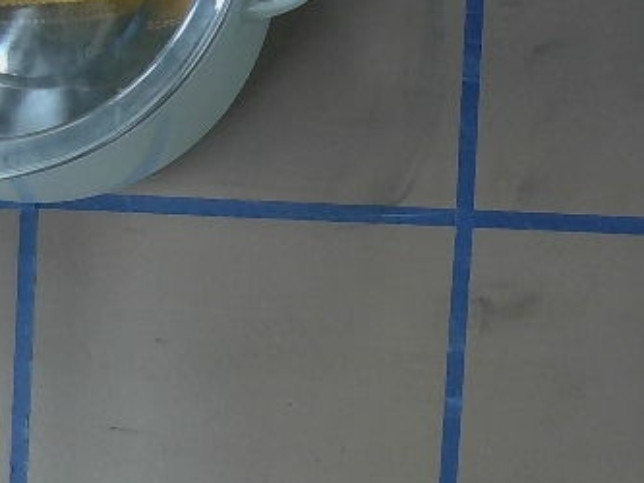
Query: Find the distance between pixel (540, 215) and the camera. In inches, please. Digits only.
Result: 19.8
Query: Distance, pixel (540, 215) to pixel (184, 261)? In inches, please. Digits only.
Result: 7.9
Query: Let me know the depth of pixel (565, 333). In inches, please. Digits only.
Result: 19.9
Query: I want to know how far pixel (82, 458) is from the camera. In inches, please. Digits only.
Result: 19.8
